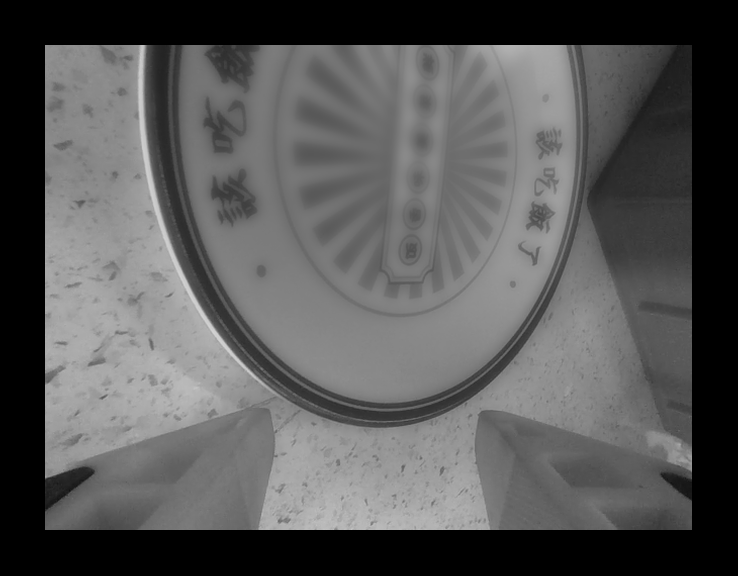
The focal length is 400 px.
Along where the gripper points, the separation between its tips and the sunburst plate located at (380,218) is 60 millimetres.
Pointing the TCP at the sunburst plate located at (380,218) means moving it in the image up.
